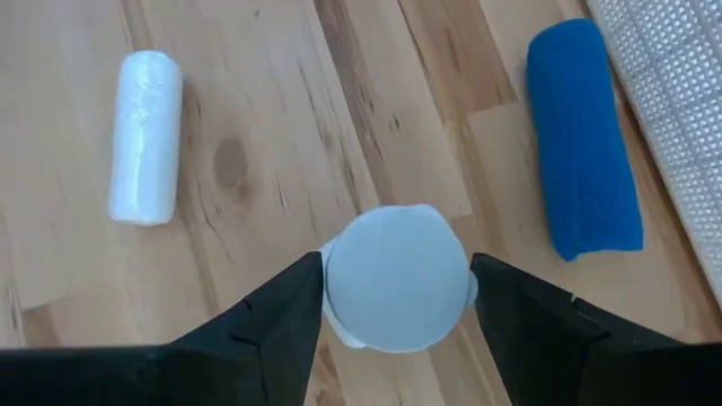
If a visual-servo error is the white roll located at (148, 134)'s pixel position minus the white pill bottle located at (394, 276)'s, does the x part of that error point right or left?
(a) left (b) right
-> (a) left
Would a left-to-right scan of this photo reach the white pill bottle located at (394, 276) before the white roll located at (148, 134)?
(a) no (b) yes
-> (a) no
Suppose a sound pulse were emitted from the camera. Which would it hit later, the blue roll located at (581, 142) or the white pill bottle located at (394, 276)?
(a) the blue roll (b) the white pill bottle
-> (a) the blue roll
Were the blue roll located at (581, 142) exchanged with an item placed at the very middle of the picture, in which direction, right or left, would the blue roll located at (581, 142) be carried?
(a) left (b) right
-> (a) left
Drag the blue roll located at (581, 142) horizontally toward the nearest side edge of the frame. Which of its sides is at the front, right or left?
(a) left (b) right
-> (b) right
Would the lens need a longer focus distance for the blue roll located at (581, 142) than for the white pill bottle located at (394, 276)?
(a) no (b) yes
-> (b) yes
